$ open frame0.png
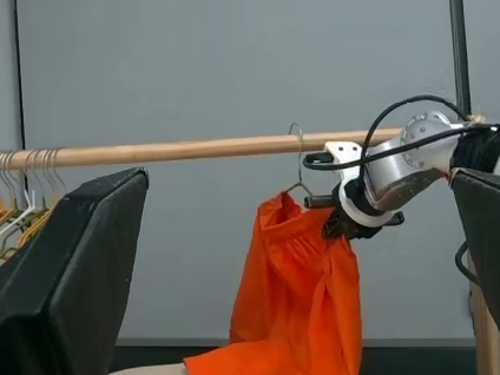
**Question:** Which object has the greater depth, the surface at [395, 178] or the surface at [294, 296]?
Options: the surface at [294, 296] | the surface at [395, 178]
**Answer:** the surface at [294, 296]

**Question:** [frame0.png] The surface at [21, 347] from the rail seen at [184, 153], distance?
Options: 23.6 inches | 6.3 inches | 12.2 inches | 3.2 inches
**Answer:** 23.6 inches

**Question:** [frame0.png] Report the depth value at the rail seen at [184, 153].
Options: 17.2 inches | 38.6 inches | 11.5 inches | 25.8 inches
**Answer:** 25.8 inches

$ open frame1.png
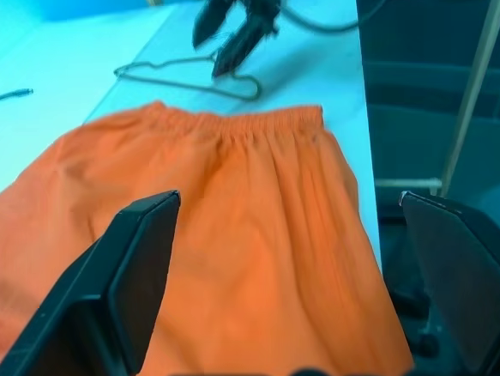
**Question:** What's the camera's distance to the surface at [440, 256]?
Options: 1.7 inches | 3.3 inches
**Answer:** 3.3 inches

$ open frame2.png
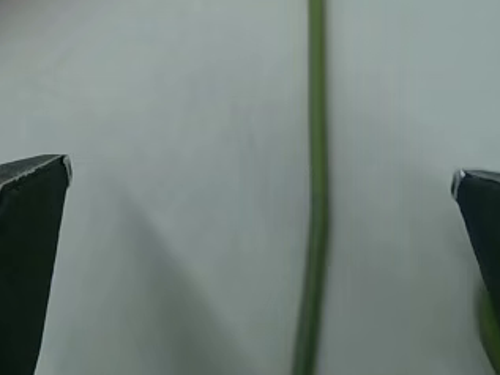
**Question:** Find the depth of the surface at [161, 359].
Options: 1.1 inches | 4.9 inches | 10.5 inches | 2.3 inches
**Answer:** 4.9 inches

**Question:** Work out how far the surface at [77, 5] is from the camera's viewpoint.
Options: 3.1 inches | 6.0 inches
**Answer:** 6.0 inches

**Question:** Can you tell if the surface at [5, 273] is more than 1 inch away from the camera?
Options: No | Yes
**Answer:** Yes

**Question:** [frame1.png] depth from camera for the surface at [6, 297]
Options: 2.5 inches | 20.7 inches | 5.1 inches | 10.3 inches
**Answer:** 10.3 inches

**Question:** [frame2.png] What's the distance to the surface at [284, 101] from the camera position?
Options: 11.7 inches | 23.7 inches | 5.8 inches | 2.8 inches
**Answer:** 5.8 inches

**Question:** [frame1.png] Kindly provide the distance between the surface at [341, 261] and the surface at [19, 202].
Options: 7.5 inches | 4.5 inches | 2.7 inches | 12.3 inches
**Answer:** 12.3 inches

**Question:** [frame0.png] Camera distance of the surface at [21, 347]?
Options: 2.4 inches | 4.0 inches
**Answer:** 2.4 inches

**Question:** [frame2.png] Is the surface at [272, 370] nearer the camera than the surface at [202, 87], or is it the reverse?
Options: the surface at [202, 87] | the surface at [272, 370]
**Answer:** the surface at [272, 370]

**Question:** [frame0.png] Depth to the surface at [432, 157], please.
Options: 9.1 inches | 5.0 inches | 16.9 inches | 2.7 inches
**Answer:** 16.9 inches

